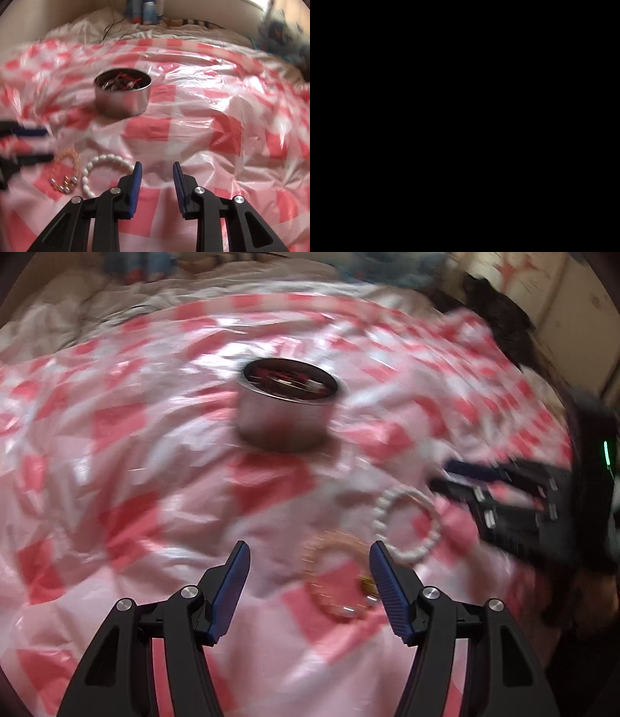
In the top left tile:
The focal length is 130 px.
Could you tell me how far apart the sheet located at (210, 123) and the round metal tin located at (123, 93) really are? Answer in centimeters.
I'd say 12.5cm.
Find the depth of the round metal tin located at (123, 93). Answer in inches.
I'd estimate 6.8in.
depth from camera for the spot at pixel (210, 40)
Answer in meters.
Depth: 0.493m.
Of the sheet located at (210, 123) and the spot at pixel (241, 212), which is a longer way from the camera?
The sheet located at (210, 123) sits farther back.
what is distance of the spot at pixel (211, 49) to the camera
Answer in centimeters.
Estimated at 37.9cm.
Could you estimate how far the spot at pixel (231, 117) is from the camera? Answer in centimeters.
About 16.9cm from the camera.
